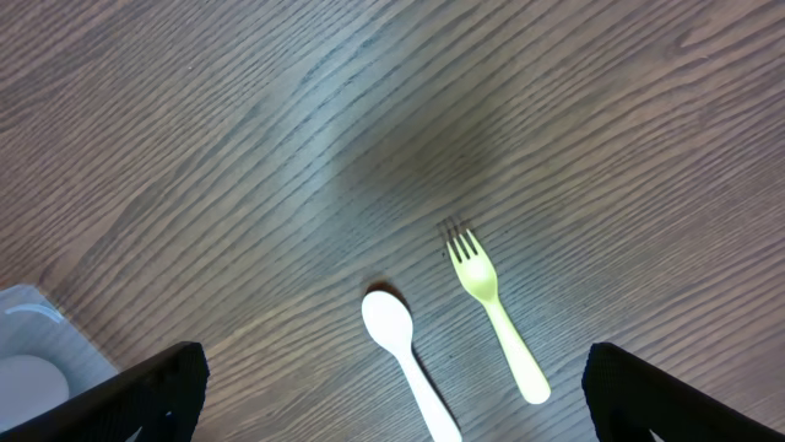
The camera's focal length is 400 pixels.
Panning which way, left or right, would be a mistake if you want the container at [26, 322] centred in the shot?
right
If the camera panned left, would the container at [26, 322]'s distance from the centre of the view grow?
no
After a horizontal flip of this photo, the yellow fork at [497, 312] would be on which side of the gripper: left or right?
left
